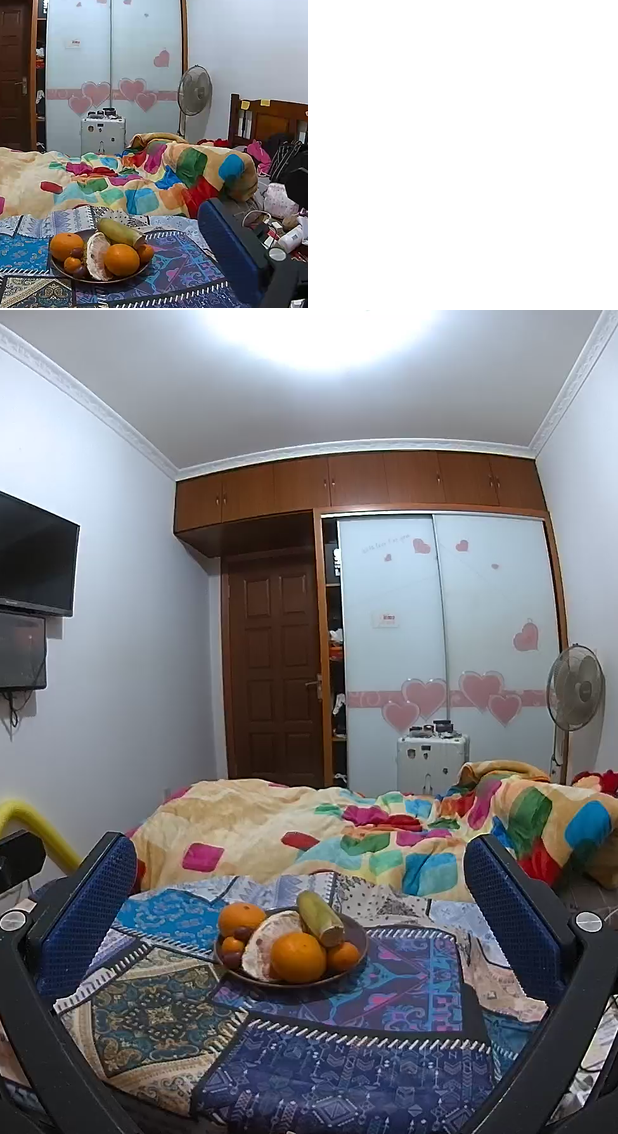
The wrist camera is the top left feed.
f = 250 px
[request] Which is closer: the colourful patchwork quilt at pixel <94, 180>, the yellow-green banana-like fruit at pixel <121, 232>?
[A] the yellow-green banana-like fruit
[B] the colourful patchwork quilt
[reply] A
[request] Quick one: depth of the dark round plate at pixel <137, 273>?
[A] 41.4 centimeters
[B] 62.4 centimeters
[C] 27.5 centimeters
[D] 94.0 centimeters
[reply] A
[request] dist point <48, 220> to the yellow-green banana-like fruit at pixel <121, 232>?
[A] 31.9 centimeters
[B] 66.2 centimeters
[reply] A
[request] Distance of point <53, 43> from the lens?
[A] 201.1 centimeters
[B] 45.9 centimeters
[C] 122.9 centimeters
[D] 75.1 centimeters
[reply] A
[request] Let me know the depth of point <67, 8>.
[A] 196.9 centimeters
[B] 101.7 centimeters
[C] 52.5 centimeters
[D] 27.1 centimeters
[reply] A
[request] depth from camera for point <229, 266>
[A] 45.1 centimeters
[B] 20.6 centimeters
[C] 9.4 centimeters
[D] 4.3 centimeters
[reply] C
